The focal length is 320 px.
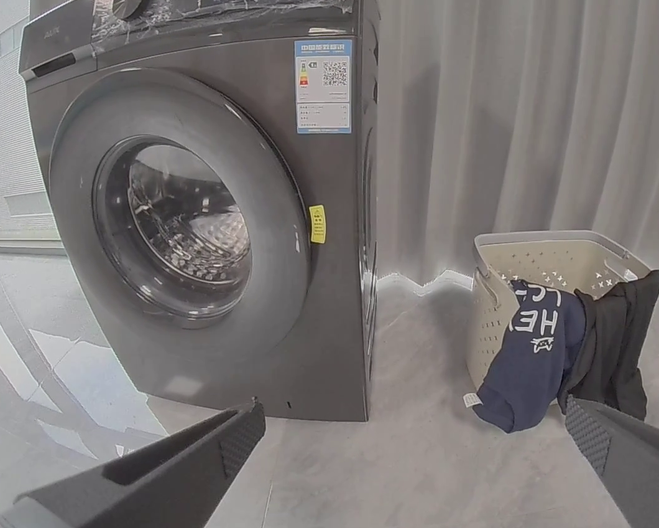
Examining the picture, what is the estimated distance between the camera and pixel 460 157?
0.923 meters

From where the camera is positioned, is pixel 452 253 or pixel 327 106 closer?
pixel 327 106

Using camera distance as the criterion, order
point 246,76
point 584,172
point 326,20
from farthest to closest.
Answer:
point 584,172, point 246,76, point 326,20

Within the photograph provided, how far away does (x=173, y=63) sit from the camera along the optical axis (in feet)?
1.200

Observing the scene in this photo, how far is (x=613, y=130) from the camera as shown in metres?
0.710

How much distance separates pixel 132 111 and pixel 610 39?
47.72 inches

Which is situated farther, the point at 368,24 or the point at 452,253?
the point at 452,253

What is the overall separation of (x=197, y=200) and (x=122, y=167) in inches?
5.41

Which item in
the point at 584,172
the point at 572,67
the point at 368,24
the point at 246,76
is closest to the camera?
the point at 246,76

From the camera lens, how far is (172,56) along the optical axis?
361 millimetres

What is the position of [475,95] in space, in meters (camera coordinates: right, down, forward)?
(0.418, -0.507, 0.821)

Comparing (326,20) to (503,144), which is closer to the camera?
(326,20)

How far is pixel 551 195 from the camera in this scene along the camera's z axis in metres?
0.852

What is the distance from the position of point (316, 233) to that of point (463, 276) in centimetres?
84.5

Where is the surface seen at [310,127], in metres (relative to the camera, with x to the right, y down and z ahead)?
(-0.028, -0.164, 0.379)

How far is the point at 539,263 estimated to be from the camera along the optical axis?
688 mm

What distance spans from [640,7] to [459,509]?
1389 millimetres

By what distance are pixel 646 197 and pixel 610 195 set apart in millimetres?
159

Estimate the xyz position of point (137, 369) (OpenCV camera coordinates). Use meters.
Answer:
(-0.464, 0.249, 0.729)

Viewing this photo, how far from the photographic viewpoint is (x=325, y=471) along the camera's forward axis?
1.974 ft

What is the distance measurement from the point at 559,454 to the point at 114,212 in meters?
0.986

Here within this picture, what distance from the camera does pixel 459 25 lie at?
2.265 ft

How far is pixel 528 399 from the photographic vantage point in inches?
18.46
